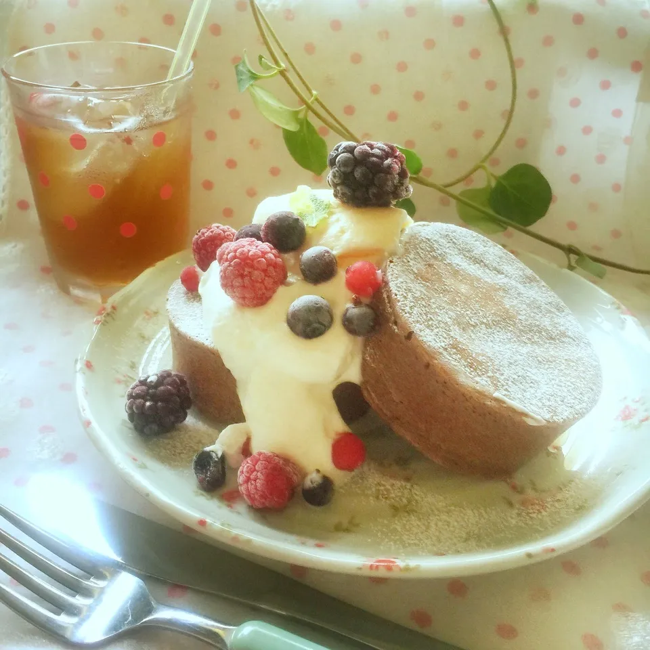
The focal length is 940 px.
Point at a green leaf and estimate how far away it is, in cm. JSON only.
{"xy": [521, 195], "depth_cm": 37.2}
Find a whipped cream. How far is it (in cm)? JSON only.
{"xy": [286, 356], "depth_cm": 26.9}
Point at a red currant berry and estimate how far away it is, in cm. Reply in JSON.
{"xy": [363, 279], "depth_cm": 26.9}
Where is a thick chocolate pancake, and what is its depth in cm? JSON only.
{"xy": [474, 353], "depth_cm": 26.7}
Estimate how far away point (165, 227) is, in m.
0.362
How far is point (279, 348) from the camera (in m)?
0.270
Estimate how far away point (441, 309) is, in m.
0.275
